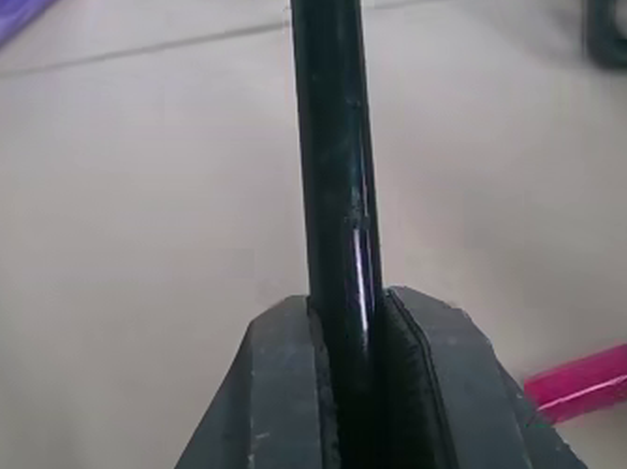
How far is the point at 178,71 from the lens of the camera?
0.786 ft

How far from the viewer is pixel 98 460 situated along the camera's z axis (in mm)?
135

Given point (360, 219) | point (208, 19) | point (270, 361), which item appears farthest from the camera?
point (208, 19)

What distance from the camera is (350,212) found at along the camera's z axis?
9.5 cm

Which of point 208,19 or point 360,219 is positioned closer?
point 360,219

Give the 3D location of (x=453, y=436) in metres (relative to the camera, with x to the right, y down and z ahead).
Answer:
(0.012, 0.018, 0.065)

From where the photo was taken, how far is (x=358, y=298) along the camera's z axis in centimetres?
9.1

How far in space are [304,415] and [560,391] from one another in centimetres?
10.2

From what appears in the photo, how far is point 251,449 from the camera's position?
0.06 meters

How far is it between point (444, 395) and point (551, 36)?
23.9 centimetres

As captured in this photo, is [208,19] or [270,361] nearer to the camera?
[270,361]

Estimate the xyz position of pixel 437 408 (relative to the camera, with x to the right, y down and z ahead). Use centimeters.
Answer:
(1.1, 1.6, 6.8)

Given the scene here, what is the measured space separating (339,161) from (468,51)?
18.4cm

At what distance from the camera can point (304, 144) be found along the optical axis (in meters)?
0.10

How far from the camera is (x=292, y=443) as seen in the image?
0.06m

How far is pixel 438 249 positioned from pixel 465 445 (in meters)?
0.12

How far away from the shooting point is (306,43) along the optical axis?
10.5cm

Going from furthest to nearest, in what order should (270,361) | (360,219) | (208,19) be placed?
(208,19) > (360,219) > (270,361)

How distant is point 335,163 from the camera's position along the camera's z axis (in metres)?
0.10

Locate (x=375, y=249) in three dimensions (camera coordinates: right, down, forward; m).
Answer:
(0.008, 0.002, 0.096)

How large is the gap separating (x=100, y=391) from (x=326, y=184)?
3.01 inches

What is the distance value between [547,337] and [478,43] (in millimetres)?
136
